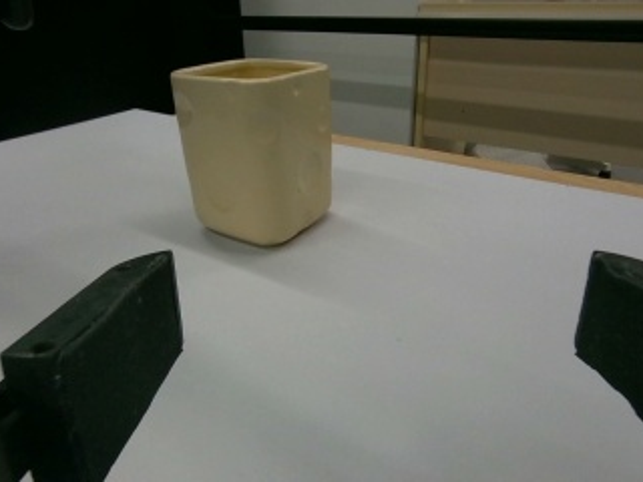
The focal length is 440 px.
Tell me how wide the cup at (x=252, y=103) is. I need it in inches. about 3.8 inches
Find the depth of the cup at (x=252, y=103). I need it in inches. about 9.5 inches
